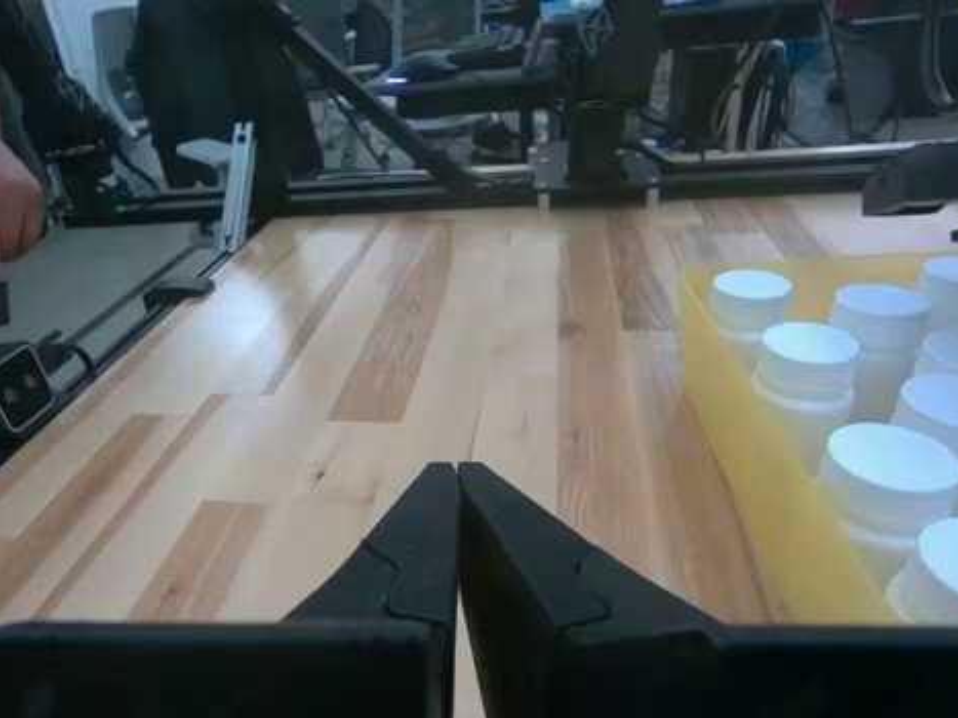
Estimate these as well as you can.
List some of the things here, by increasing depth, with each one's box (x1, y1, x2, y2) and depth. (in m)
1. white plastic bottle: [753, 322, 860, 470], 0.265 m
2. white plastic bottle: [829, 283, 929, 423], 0.288 m
3. white plastic bottle: [708, 269, 792, 371], 0.319 m

